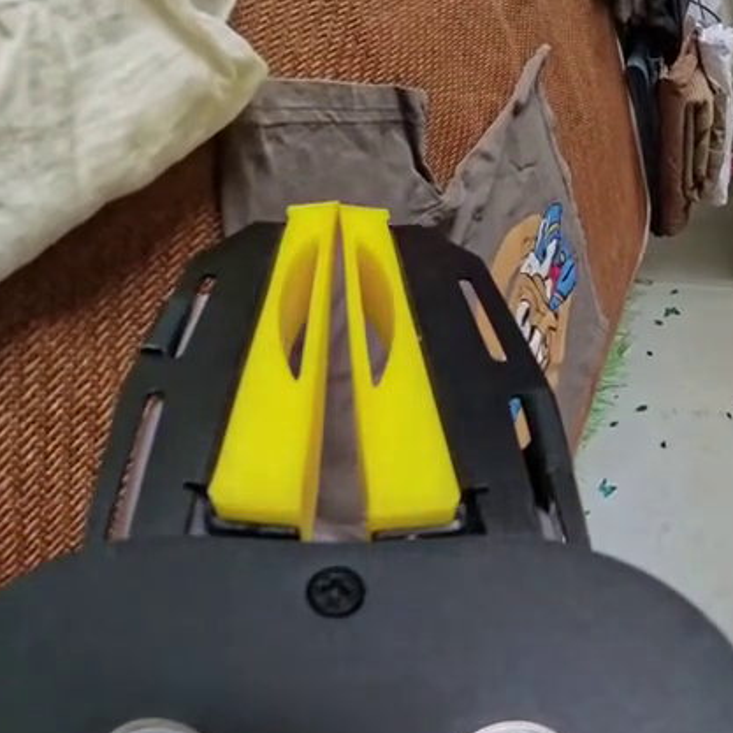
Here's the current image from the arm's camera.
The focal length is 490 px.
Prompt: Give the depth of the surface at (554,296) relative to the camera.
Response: 35.4 inches

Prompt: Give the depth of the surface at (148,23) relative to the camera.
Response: 8.7 inches

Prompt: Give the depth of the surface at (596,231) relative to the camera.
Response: 43.5 inches

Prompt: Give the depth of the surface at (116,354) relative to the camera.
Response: 12.4 inches

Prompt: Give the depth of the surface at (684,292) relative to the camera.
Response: 127.0 inches

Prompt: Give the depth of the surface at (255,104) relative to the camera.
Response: 13.3 inches

